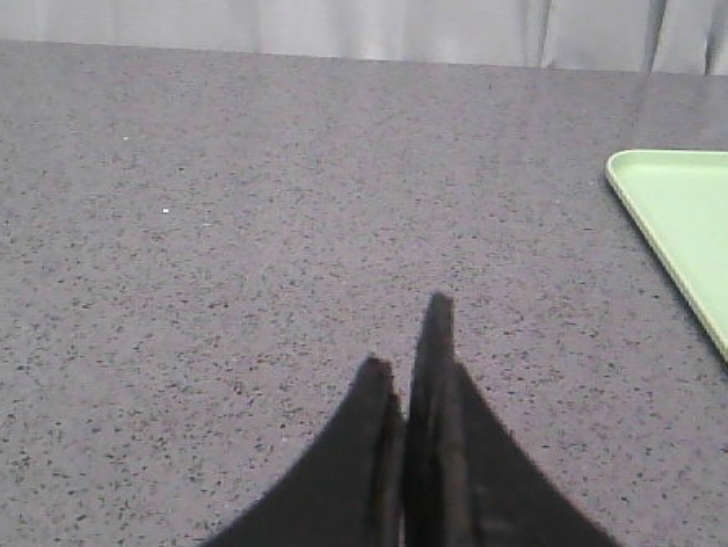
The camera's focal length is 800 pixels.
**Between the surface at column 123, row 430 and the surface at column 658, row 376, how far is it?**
24.5 centimeters

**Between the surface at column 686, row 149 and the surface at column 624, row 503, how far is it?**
37.0 centimeters

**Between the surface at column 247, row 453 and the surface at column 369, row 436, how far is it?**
24.9 centimeters

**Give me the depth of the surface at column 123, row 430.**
34.3 centimeters

